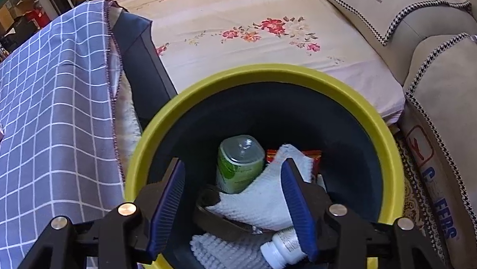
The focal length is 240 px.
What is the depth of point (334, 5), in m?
1.06
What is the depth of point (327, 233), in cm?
6.6
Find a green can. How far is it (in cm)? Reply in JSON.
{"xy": [241, 153], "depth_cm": 27.6}
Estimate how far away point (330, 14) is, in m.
1.08
